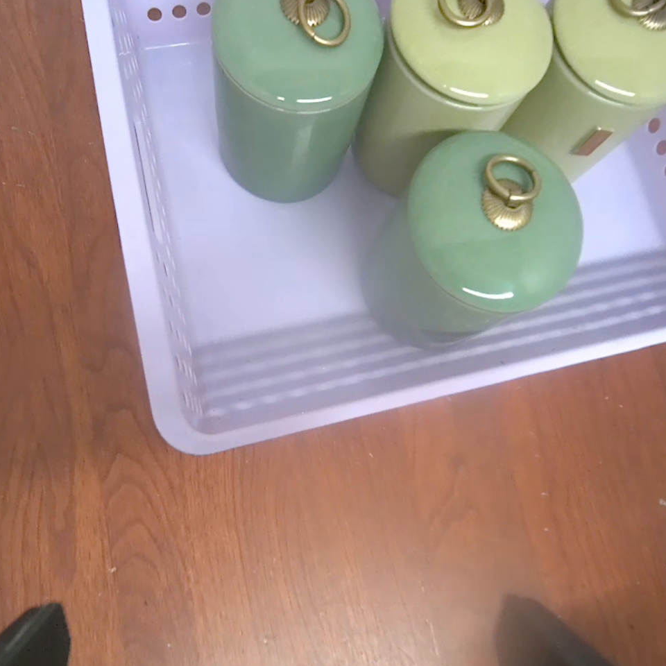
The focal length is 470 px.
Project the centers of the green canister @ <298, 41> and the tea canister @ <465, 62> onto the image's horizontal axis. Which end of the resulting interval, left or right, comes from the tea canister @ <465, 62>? right
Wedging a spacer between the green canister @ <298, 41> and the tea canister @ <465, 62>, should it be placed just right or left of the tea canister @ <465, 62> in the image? left
